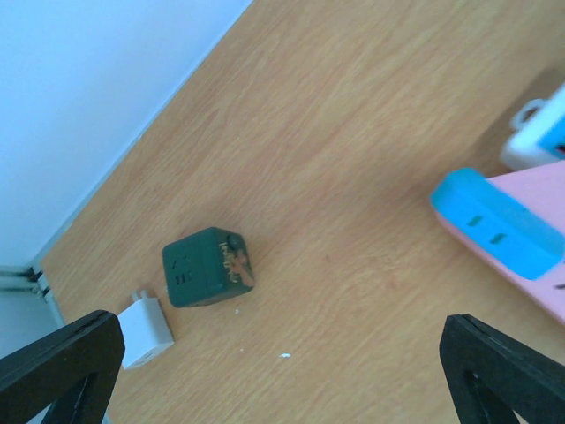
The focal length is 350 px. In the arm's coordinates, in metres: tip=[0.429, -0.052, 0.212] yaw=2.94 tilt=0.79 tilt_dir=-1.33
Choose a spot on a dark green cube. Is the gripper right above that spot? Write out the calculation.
Dark green cube: at (208, 265)
Spot straight below the gripper: (383, 310)
Offset right in the image ≈ -0.127 m
Offset up in the image ≈ 0.034 m
Image right, in the arm's axes = (cos(yaw), sin(yaw)) = (cos(2.94), sin(2.94)) = (-0.980, 0.200)
Image up, in the arm's axes = (-sin(yaw), cos(yaw)) = (-0.200, -0.980)
Move = offset right × image right + offset up × image up = -0.127 × (-0.980, 0.200) + 0.034 × (-0.200, -0.980) = (0.118, -0.059) m
Target = tip + move = (0.429, -0.052) + (0.118, -0.059) = (0.547, -0.111) m
Distance to move = √(0.118² + (-0.059)²) = 0.132 m
Lined up (within 0.02 m)? 0.132 ≥ 0.02, so no
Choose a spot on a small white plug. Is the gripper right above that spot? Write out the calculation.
Small white plug: at (146, 334)
Spot straight below the gripper: (383, 310)
Offset right in the image ≈ -0.217 m
Offset up in the image ≈ -0.027 m
Image right, in the arm's axes = (cos(yaw), sin(yaw)) = (cos(2.94), sin(2.94)) = (-0.980, 0.200)
Image up, in the arm's axes = (-sin(yaw), cos(yaw)) = (-0.200, -0.980)
Move = offset right × image right + offset up × image up = -0.217 × (-0.980, 0.200) + (-0.027) × (-0.200, -0.980) = (0.218, -0.017) m
Target = tip + move = (0.429, -0.052) + (0.218, -0.017) = (0.647, -0.069) m
Distance to move = √(0.218² + (-0.017)²) = 0.219 m
Lined up (within 0.02 m)? 0.219 ≥ 0.02, so no
